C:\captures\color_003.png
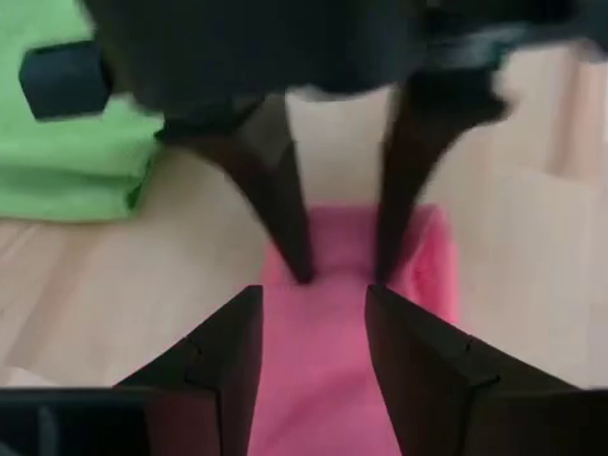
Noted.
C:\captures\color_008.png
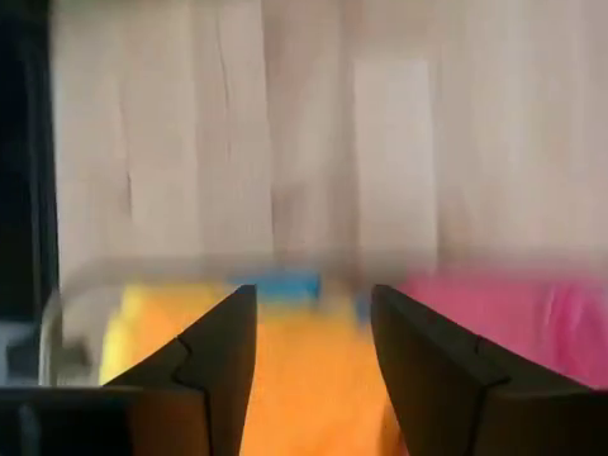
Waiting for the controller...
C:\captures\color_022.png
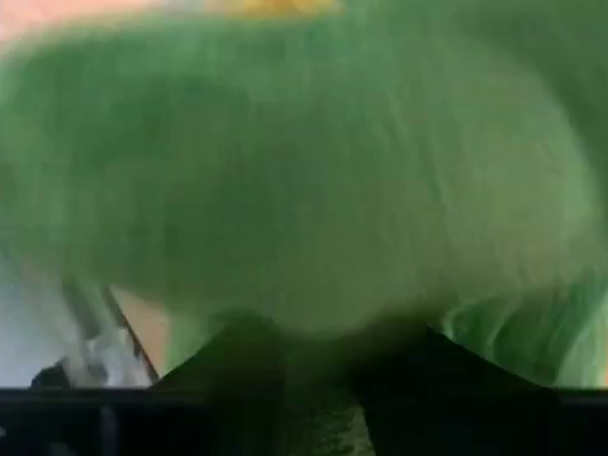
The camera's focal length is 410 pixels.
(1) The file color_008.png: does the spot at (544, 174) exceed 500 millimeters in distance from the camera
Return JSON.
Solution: {"value": false}
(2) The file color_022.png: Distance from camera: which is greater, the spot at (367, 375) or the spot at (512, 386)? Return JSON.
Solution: {"value": "spot at (367, 375)"}
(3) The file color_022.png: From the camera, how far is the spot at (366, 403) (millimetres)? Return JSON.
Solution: {"value_mm": 89}
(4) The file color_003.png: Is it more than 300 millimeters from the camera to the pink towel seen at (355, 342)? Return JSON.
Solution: {"value": false}
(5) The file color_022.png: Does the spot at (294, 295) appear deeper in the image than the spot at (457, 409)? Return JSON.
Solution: {"value": true}
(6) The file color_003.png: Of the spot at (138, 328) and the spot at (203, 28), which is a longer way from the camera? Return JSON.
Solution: {"value": "spot at (138, 328)"}
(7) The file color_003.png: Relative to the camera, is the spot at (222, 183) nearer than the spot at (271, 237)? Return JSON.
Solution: {"value": false}
